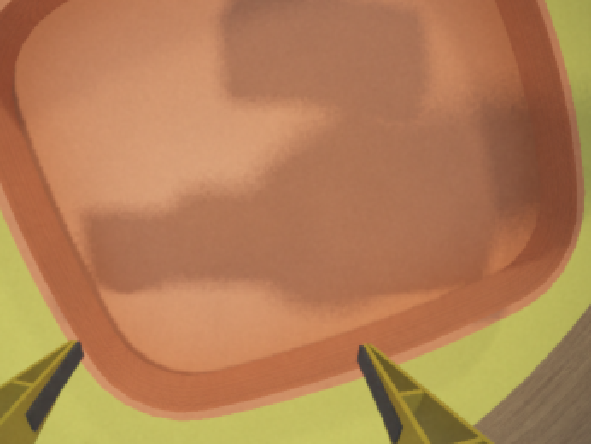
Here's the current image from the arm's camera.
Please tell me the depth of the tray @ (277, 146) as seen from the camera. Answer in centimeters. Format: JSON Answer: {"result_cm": 13.1}
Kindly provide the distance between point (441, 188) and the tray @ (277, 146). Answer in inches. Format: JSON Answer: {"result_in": 2.8}
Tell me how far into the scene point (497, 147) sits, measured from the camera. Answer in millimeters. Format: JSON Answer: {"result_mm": 140}
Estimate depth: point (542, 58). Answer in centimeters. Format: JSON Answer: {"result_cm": 11.4}
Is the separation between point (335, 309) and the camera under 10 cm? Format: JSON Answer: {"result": false}
